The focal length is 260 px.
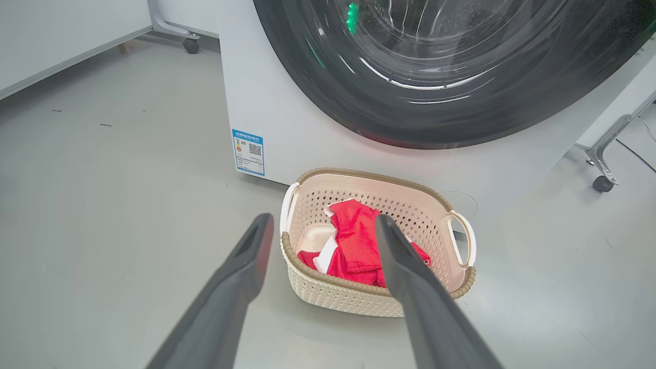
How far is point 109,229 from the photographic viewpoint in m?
0.384

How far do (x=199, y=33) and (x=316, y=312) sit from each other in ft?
3.306

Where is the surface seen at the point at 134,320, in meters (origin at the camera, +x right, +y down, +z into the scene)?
(-0.251, 0.176, 0.315)

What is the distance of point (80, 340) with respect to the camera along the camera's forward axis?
11.14 inches

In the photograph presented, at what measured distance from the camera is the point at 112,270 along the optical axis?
347mm

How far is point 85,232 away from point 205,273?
0.629ft

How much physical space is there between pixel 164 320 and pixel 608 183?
1.256 m

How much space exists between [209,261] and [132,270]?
10.3cm

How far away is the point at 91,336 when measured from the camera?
289 mm

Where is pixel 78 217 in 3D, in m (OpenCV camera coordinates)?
(-0.391, 0.051, 0.383)

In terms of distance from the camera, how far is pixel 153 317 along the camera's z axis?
1.064 feet

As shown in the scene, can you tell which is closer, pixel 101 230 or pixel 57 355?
pixel 57 355

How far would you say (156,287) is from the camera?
0.348 metres

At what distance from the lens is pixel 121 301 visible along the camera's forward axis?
0.324 metres

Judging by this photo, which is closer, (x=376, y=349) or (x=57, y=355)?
(x=57, y=355)

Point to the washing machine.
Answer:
(266, 111)

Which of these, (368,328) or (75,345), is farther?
(368,328)

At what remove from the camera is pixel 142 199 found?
0.436 meters
